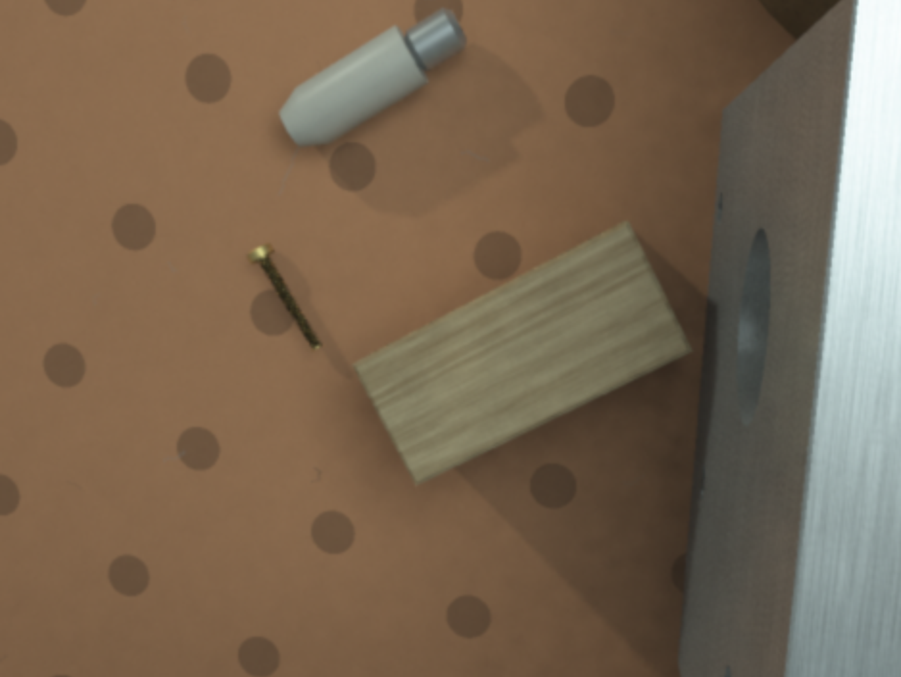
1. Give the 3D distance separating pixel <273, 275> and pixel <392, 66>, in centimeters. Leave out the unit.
6.5
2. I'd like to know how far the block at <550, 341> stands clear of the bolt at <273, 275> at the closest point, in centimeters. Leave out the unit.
1.6
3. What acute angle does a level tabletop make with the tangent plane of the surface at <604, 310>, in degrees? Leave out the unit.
0
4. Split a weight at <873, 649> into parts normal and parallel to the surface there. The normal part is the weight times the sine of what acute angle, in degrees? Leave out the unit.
90
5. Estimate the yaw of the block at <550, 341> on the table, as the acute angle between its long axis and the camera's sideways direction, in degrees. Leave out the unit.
28
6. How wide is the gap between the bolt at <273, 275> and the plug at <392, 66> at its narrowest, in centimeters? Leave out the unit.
2.8
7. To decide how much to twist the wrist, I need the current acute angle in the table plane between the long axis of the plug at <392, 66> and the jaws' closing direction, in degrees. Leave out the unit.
28
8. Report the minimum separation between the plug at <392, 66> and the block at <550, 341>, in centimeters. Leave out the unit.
5.4
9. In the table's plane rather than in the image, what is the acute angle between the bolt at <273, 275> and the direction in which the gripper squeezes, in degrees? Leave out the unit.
60
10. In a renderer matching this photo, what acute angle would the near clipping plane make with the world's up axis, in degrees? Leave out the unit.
80
